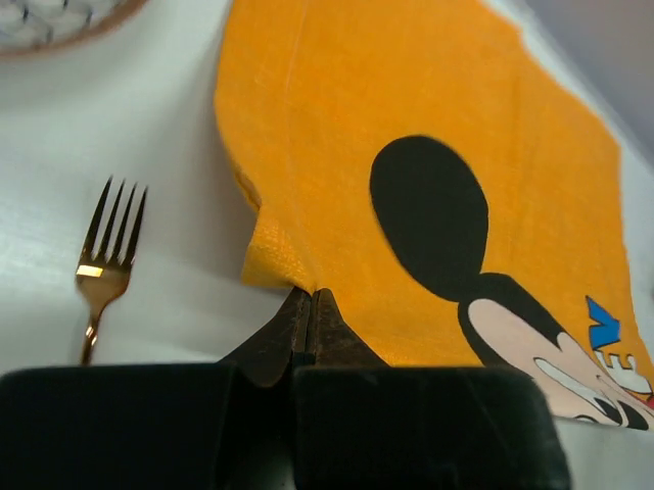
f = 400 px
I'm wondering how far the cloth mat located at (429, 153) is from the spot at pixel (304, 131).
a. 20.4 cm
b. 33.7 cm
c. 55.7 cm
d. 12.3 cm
d

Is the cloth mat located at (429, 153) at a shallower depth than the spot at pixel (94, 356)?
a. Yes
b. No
b

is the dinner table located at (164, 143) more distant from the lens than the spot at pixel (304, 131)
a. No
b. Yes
a

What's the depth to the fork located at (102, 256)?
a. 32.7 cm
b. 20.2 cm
b

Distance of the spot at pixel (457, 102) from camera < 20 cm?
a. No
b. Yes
a

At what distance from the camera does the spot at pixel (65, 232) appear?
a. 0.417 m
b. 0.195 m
b

